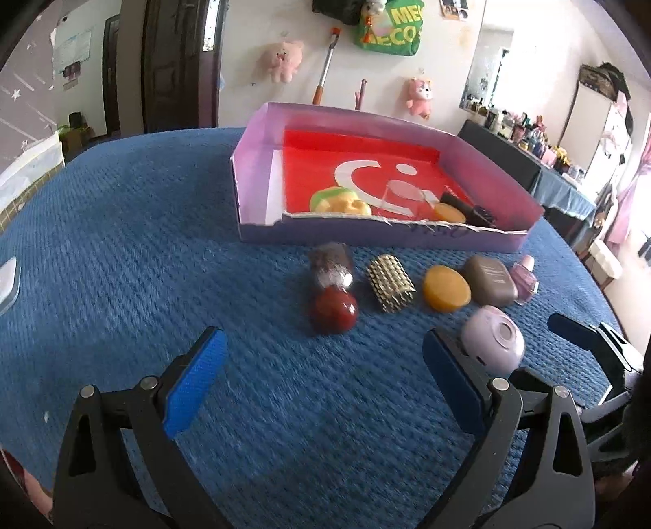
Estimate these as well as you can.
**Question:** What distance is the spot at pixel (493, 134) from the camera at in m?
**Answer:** 1.045

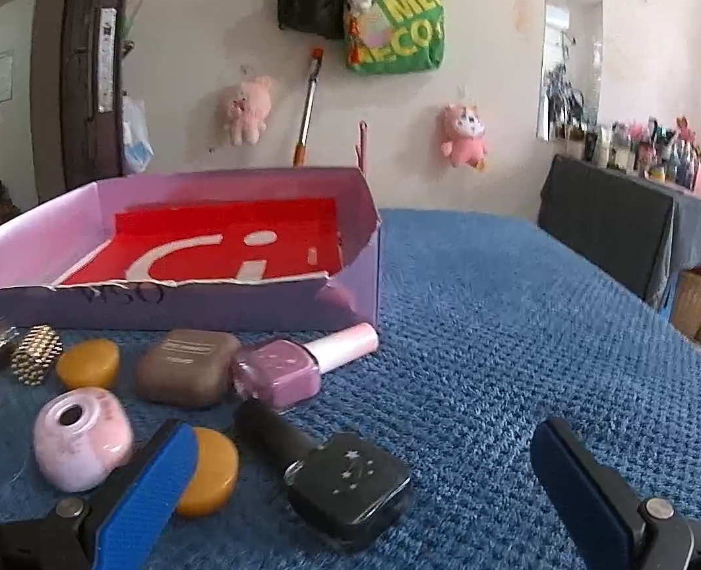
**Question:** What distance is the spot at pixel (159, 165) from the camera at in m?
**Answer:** 1.343

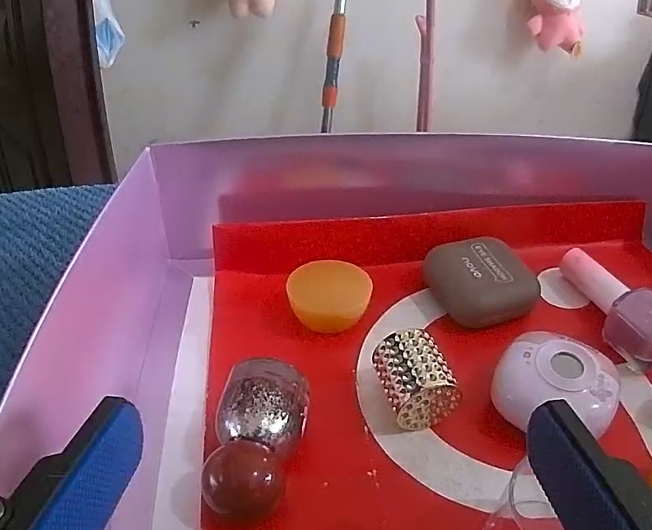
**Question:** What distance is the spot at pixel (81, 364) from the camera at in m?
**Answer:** 0.148

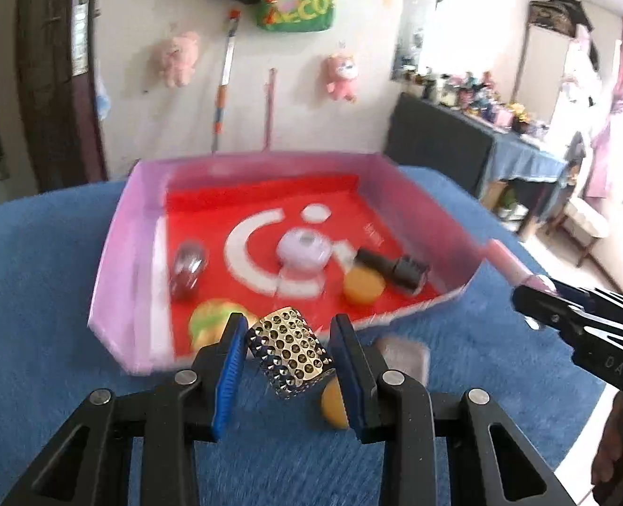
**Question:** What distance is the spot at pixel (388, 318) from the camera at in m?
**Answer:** 0.205

